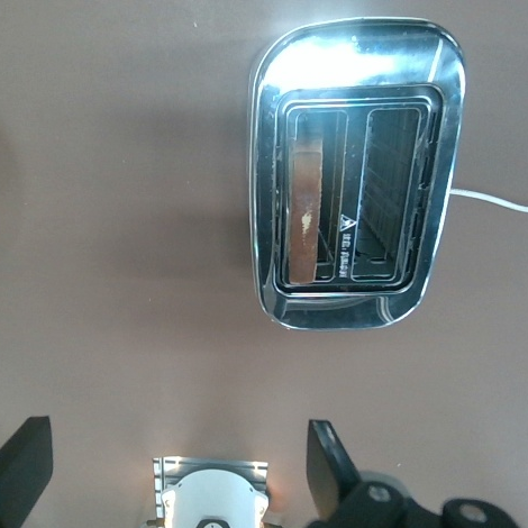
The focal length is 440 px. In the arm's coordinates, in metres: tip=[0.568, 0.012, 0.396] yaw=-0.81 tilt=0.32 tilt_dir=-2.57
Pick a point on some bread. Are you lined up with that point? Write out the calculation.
Bread: at (306, 215)
Where the gripper would land: (219, 181)
Gap right in the picture ≈ 0.072 m
Gap up in the picture ≈ 0.023 m (measured parallel to the ground, though from here the point appears below the landing spot)
Picture right, in the arm's axes = (cos(yaw), sin(yaw)) = (cos(-0.81), sin(-0.81)) = (0.689, -0.724)
Picture up, in the arm's axes = (-sin(yaw), cos(yaw)) = (0.724, 0.689)
Move = gap right × picture right + gap up × picture up = 0.072 × (0.689, -0.724) + 0.023 × (0.724, 0.689) = (0.066, -0.036) m
Goal = tip + move = (0.568, 0.012) + (0.066, -0.036) = (0.634, -0.024) m
Length of the move = √(0.066² + (-0.036)²) = 0.075 m
Lined up (within 0.02 m)? 0.075 ≥ 0.02, so no
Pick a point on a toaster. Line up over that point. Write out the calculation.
Toaster: at (356, 67)
Where the gripper would land: (219, 181)
Gap right in the picture ≈ 0.102 m
Gap up in the picture ≈ 0.123 m
Picture right, in the arm's axes = (cos(yaw), sin(yaw)) = (cos(-0.81), sin(-0.81)) = (0.689, -0.724)
Picture up, in the arm's axes = (-sin(yaw), cos(yaw)) = (0.724, 0.689)
Move = gap right × picture right + gap up × picture up = 0.102 × (0.689, -0.724) + 0.123 × (0.724, 0.689) = (0.159, 0.011) m
Goal = tip + move = (0.568, 0.012) + (0.159, 0.011) = (0.727, 0.023) m
Length of the move = √(0.159² + 0.011²) = 0.159 m
Lined up already (within 0.02 m)? 0.159 ≥ 0.02, so no
